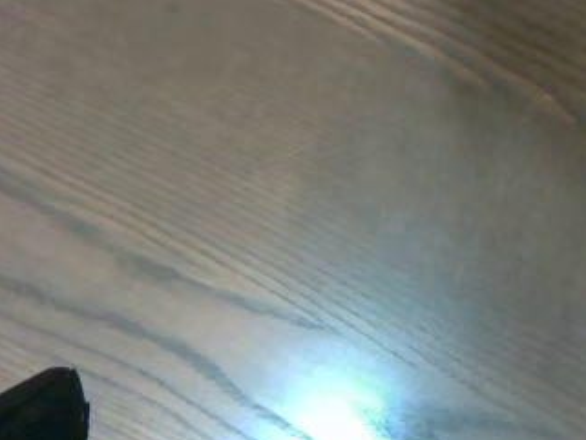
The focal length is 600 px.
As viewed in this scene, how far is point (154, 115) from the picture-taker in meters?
0.412

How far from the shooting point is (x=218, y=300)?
398mm

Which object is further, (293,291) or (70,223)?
(70,223)

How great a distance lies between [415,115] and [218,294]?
0.557 ft

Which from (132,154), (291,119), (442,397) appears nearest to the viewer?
(442,397)

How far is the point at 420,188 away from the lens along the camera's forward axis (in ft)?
1.208

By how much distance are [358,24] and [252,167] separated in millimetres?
116

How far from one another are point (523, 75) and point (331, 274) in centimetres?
17.6

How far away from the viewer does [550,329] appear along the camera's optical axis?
347 millimetres

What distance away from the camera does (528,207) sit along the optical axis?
1.153 ft

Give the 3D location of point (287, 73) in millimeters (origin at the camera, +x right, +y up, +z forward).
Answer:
(-3, 96, 391)

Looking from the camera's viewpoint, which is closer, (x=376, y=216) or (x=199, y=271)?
(x=376, y=216)

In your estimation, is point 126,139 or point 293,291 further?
point 126,139

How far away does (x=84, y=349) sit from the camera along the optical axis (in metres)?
0.418

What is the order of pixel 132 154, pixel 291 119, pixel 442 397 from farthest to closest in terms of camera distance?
pixel 132 154 > pixel 291 119 > pixel 442 397

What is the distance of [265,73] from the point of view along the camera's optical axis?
0.394 metres

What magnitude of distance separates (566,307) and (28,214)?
35.4 cm

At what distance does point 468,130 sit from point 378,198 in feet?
0.234

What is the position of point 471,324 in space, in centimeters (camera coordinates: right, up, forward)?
(11.1, -6.5, 35.8)

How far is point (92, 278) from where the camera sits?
1.373ft

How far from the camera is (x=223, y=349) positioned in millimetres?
396

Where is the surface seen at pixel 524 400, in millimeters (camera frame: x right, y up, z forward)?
(141, -111, 350)

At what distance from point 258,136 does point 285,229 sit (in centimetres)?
6.3
